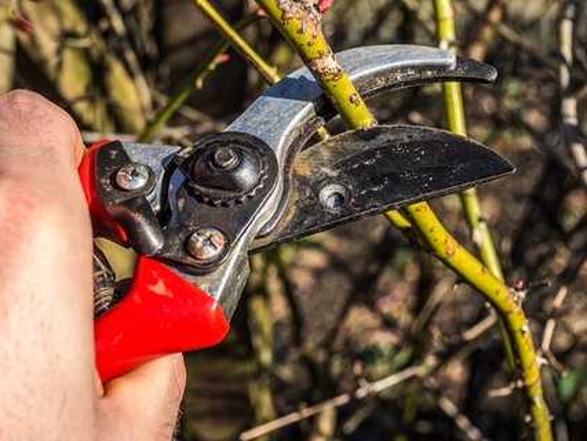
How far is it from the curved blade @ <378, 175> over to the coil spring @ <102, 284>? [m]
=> About 0.062 meters
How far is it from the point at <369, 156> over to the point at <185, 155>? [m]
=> About 0.040 meters
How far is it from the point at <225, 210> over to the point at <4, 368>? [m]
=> About 0.072 meters
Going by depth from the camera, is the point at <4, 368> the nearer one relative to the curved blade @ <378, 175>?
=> Yes
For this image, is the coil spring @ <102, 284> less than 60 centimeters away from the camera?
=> Yes
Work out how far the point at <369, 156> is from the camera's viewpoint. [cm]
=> About 30.3 centimeters
